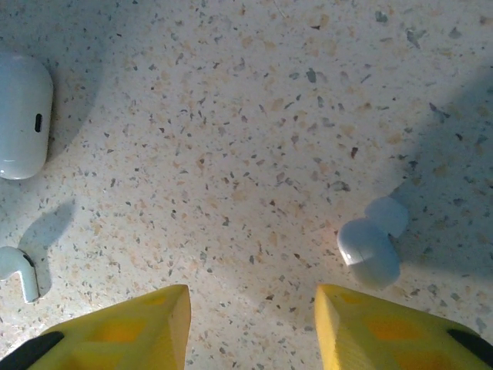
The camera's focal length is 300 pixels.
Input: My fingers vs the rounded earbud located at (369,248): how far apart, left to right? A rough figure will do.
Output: Right 3 centimetres
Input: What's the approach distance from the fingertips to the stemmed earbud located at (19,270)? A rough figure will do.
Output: 5 centimetres
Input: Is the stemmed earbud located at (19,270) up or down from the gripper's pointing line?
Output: Down
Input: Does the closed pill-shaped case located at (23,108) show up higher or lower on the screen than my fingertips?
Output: Higher
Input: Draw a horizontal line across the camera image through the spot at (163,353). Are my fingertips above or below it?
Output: Above
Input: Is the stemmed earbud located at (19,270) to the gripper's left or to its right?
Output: Left
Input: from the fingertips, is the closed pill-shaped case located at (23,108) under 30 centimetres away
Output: Yes
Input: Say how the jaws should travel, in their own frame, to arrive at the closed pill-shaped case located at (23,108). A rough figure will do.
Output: Left 10 centimetres, then up 4 centimetres, then forward 7 centimetres
